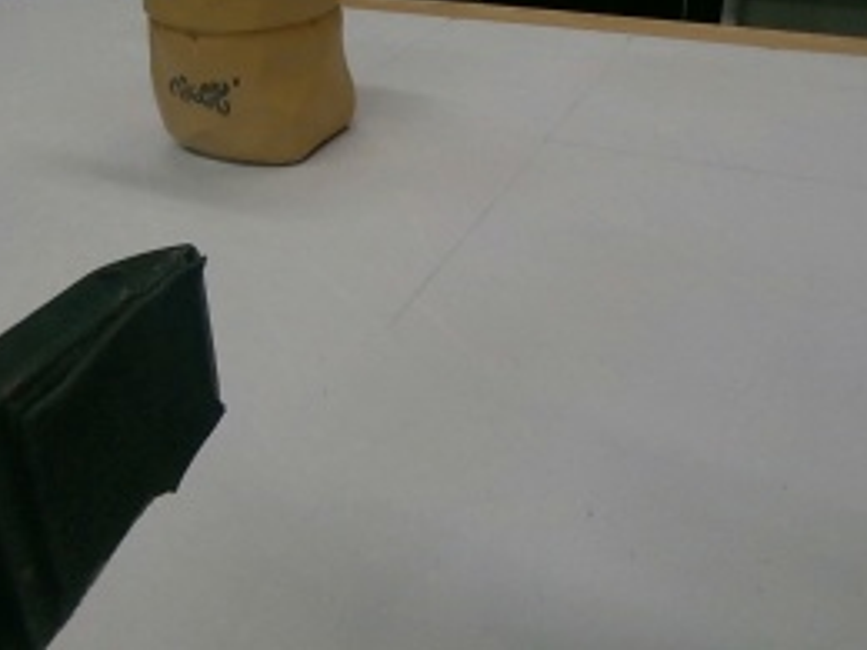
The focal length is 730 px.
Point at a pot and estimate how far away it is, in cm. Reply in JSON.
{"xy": [251, 51], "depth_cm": 27.9}
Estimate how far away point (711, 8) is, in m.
1.639
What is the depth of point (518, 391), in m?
0.195
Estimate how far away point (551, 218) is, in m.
0.267
